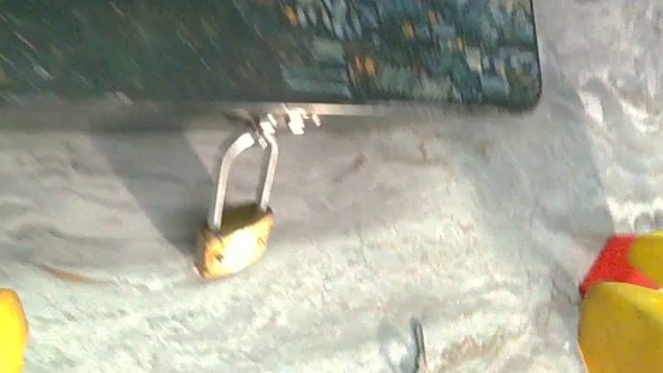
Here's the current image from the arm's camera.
Operator: A guess about which side of the small brass padlock @ [233, 240] the key @ [427, 370] is on turned out incorrect. Which side was guessed, right or left?
Robot: Left.
Operator: Starting your eye at the key @ [427, 370] in the image and moving it to the small brass padlock @ [233, 240], does your gaze move left or right?
Robot: Left.
